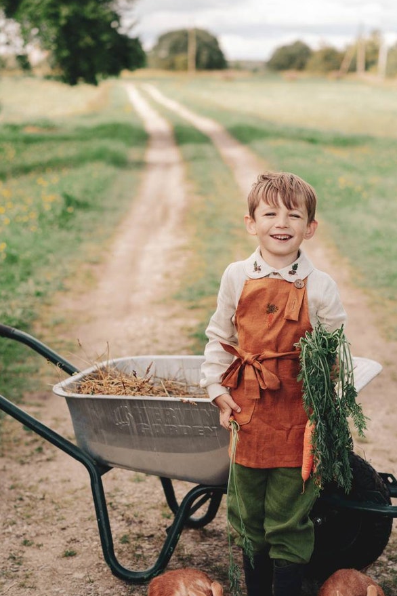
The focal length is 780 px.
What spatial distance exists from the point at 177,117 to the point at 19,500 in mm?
28688

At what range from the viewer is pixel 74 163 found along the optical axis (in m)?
18.2

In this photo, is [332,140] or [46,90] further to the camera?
[46,90]

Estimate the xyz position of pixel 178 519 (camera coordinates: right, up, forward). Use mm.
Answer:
(-83, -919, 3245)

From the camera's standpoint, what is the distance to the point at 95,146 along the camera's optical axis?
20.3 metres

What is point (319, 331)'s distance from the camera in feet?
9.00

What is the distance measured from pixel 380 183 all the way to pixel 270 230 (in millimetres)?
13395

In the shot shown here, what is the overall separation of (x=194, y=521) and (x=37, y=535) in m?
0.80

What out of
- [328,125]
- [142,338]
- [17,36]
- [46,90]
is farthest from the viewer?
[46,90]

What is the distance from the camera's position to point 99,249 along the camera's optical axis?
34.6 feet

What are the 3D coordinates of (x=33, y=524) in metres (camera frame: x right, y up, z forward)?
(-0.86, -1.18, 4.06)

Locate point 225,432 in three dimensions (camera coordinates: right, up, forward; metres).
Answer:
(0.11, -0.52, 3.00)

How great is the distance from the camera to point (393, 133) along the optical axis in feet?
88.2

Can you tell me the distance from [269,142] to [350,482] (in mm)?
19114

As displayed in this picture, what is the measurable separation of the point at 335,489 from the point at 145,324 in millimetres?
4590

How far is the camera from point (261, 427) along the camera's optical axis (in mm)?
2838

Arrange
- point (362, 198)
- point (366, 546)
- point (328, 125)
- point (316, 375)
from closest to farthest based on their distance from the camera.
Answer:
point (316, 375) → point (366, 546) → point (362, 198) → point (328, 125)

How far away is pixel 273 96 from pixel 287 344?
156ft

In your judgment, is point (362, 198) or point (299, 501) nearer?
point (299, 501)

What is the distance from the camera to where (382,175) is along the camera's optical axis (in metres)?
17.0

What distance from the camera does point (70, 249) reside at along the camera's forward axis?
10.3m

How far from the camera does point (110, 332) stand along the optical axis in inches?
284

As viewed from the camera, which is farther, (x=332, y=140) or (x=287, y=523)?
(x=332, y=140)
